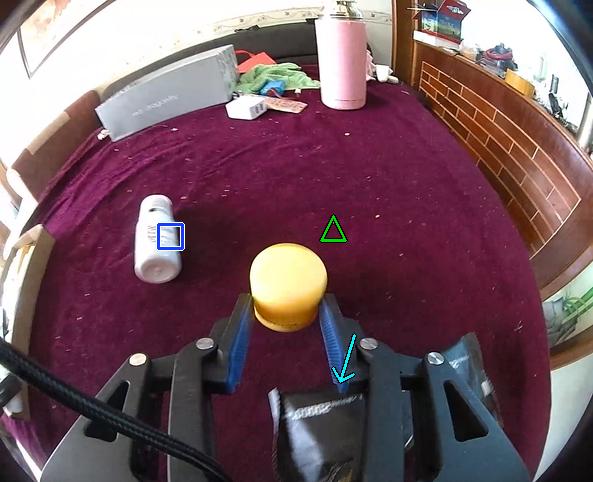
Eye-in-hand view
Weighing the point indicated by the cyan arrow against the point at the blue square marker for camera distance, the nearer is the point indicated by the cyan arrow.
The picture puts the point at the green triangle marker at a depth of 171 mm.
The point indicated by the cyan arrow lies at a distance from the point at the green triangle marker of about 119 mm.
